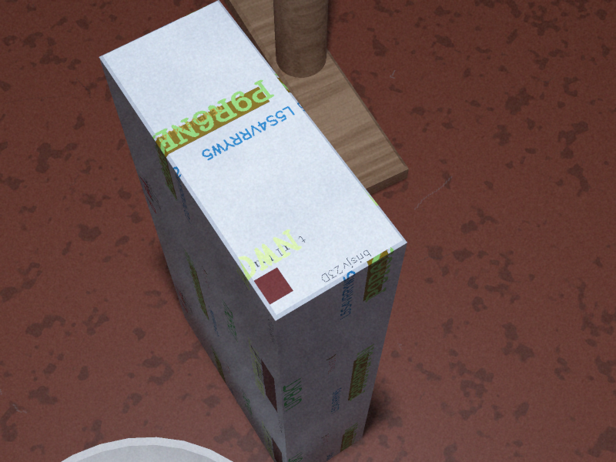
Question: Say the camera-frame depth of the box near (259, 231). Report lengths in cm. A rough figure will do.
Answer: 20 centimeters

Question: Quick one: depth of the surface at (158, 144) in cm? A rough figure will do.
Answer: 21 centimeters

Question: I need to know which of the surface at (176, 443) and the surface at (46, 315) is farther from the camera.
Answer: The surface at (46, 315)

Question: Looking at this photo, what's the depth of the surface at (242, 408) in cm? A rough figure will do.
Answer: 36 centimeters

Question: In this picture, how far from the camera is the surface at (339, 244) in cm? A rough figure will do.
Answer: 20 centimeters

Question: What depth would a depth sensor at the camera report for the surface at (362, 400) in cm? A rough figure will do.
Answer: 30 centimeters

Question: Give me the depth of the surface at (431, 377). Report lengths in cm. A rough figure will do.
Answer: 37 centimeters

